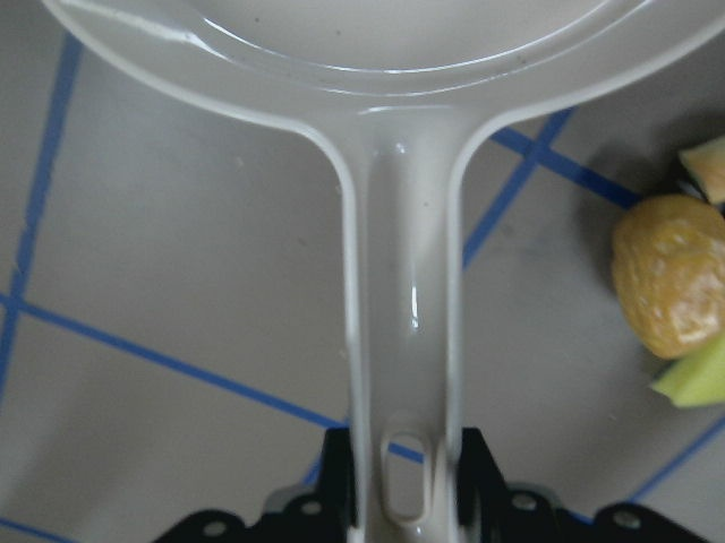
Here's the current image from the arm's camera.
- From the camera, how far is the roll near (x=671, y=272)?
A) 0.263 meters B) 0.115 meters C) 0.174 meters D) 0.076 meters
- A) 0.263 meters
- which one is more distant the spot at (x=509, y=40) or the spot at (x=23, y=138)
A) the spot at (x=23, y=138) B) the spot at (x=509, y=40)
- A) the spot at (x=23, y=138)
- Quick one: the spot at (x=561, y=187) nearer the lens than the spot at (x=13, y=356)?
A) No B) Yes
- B) Yes
- What's the distance from my viewpoint to the spot at (x=206, y=178)?
A) 0.297 meters B) 0.150 meters
- A) 0.297 meters
- how far away is the spot at (x=239, y=300) from the camera in this shot
A) 0.334 meters B) 0.204 meters C) 0.549 meters
- A) 0.334 meters
- How far is the spot at (x=13, y=356) away from the roll near (x=671, y=272)?
A) 0.412 meters B) 0.240 meters C) 0.705 meters D) 0.140 meters
- A) 0.412 meters
- Could you estimate how far the spot at (x=312, y=191) is from the camera?
A) 0.567 meters B) 0.299 meters
- B) 0.299 meters
